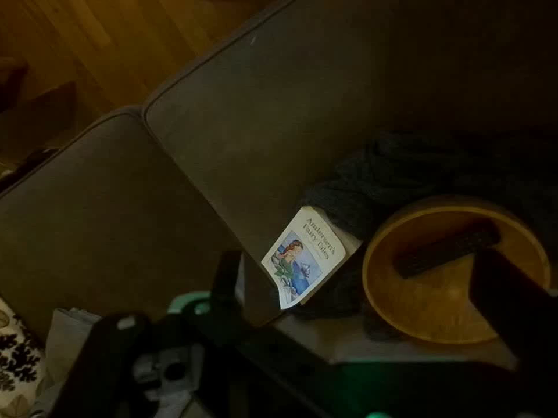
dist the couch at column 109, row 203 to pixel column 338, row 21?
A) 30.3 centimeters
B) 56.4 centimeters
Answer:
B
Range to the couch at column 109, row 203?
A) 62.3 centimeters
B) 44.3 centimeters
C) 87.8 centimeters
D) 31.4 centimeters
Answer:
C
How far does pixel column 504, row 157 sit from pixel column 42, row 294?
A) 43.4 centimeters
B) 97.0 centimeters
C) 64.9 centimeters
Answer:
B
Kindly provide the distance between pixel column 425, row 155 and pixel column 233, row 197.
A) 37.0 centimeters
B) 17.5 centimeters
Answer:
A
